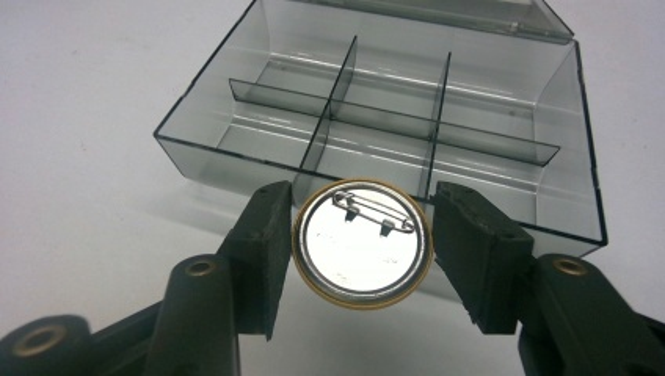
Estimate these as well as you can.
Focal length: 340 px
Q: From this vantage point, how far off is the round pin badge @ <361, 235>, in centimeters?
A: approx. 9.2 centimeters
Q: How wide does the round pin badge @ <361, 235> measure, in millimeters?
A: approx. 37 millimeters
